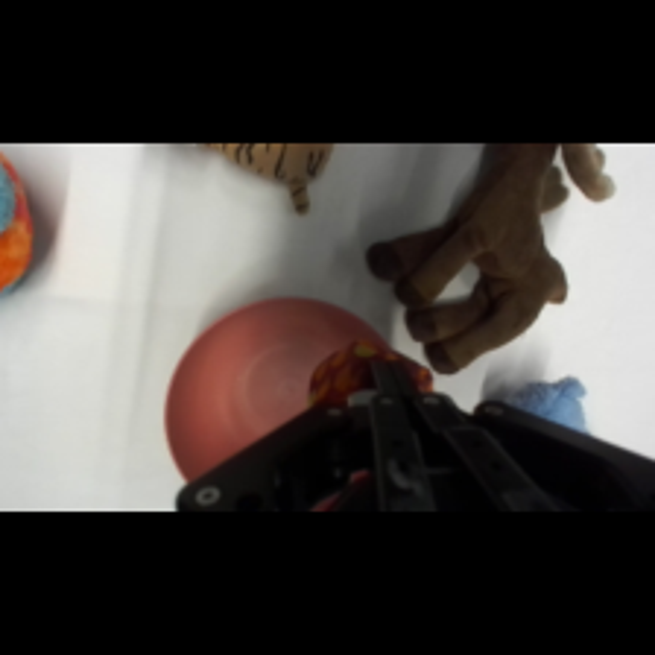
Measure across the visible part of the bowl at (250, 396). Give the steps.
Actual size ~ 15.1 cm
Edge pixels: (168, 427), (343, 310)
Size in pixels = sqrt((343 - 168)**2 + (427 - 310)**2) = 211 px
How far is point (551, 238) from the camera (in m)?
0.310
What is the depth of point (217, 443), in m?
0.293
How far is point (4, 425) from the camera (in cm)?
30.3
